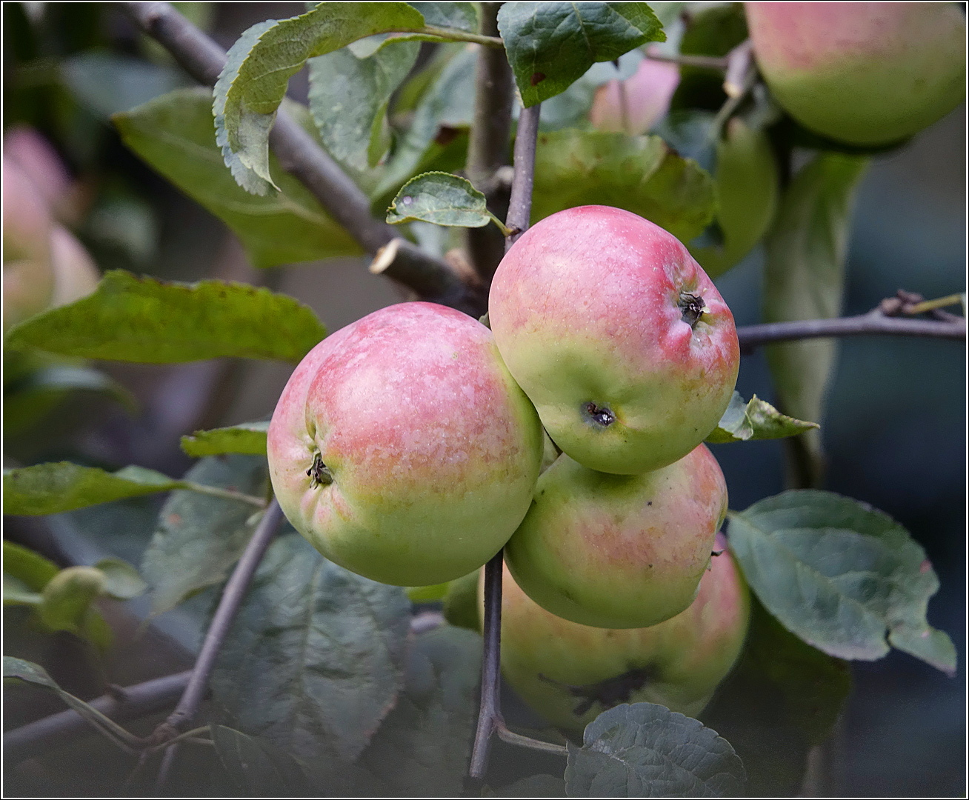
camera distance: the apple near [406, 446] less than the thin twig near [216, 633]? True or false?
True.
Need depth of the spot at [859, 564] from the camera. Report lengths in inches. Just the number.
15.6
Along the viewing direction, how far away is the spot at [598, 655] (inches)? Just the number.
14.3
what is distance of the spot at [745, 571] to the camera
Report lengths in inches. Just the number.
15.3
